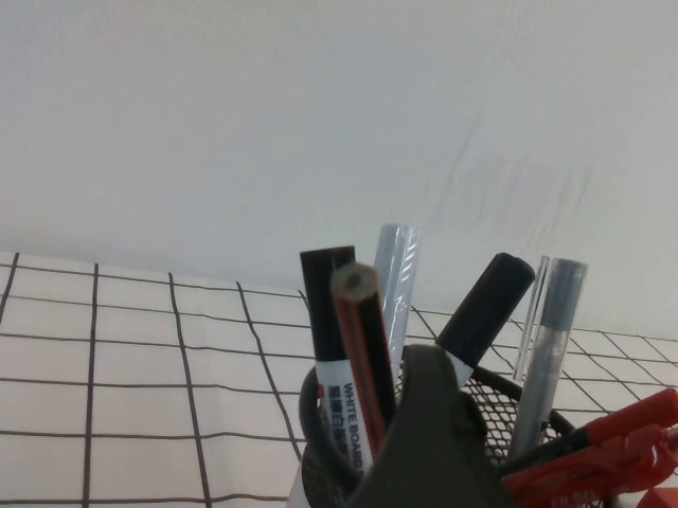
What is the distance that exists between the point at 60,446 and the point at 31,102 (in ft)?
0.742

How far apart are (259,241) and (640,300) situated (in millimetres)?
361

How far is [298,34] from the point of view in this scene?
42.1 centimetres

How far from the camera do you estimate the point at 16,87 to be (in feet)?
1.289

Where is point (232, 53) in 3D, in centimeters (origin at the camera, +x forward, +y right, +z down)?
(41.5, -6.5, -13.5)

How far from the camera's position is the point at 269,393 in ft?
1.173

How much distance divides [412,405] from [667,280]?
1.901 feet

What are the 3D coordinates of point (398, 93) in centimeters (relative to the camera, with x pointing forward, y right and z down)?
(45.5, 4.7, -12.0)

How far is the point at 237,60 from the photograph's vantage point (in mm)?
418

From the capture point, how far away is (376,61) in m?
0.442

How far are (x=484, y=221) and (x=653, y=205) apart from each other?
15.6 centimetres

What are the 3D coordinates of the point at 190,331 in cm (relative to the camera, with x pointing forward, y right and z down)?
(39.8, -8.8, 4.3)

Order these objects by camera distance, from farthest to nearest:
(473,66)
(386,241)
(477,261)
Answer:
(477,261) > (473,66) > (386,241)

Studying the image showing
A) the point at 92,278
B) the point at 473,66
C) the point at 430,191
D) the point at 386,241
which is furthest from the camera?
the point at 430,191

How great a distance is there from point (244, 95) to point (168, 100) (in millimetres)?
49

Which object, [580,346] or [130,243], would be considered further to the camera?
[580,346]

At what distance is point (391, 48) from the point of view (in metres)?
0.440

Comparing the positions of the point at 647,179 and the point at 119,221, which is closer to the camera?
the point at 119,221

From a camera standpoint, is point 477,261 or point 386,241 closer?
point 386,241

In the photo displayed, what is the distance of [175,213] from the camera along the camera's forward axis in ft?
1.474

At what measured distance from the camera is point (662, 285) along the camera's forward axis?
59.2 cm

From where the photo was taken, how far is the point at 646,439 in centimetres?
16.6

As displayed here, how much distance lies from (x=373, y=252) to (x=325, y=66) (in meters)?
0.147
